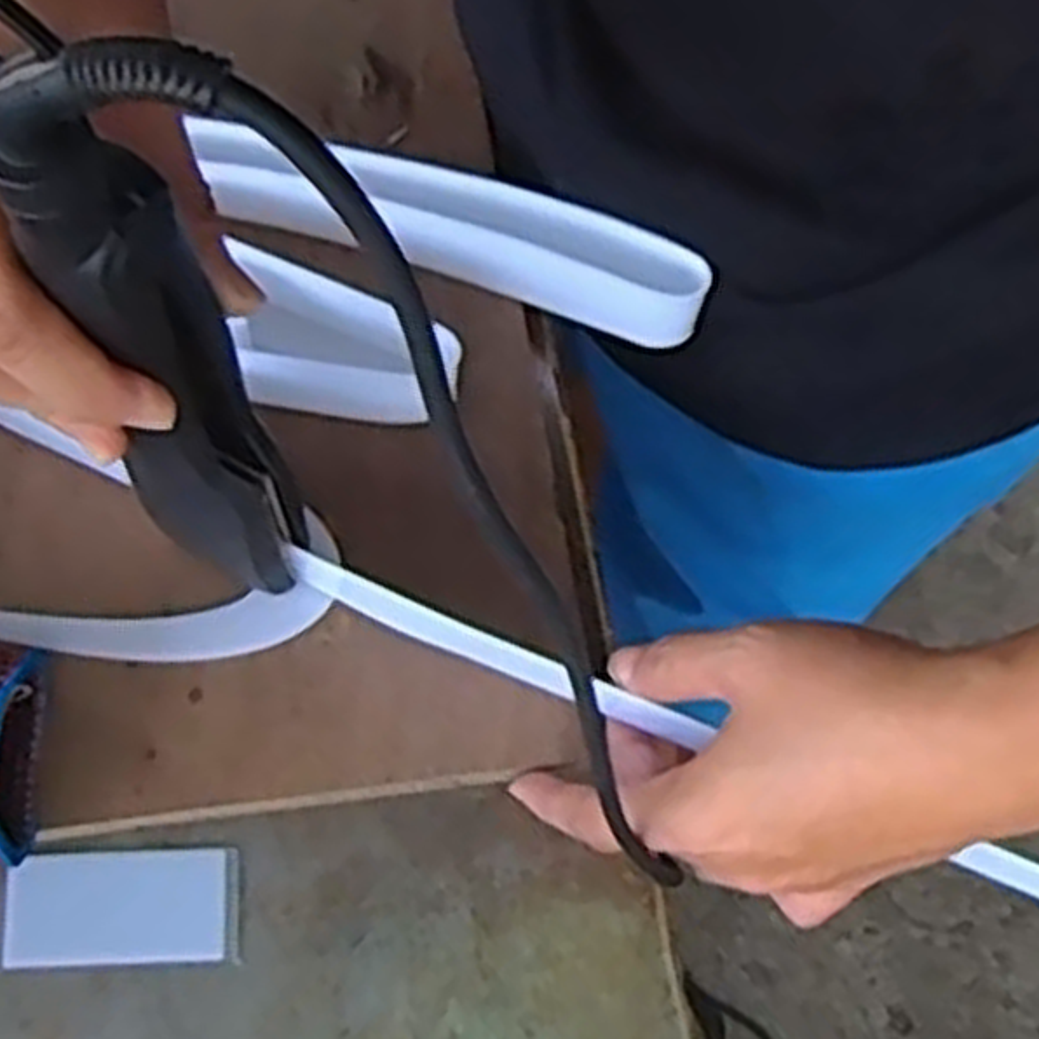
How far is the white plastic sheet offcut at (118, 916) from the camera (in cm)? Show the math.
Edge pixels: (4, 912), (236, 904)
Real size ≈ 8.3 cm
Size in the image = √((236 − 4)² + (912 − 904)²) = 232 px
Focal length ≈ 1360 px
Distance from the camera = focal length × real size / size in the image = 1360 × 8.3 / 232 = 48.7 cm
